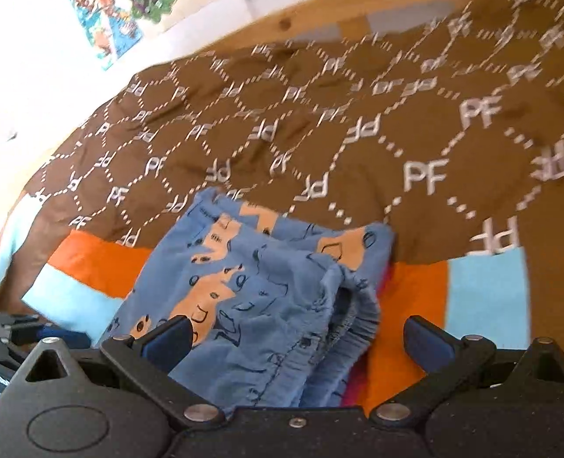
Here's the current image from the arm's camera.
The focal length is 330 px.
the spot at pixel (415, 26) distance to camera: 39 centimetres.
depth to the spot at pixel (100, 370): 7 centimetres.
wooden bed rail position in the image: (316, 17)
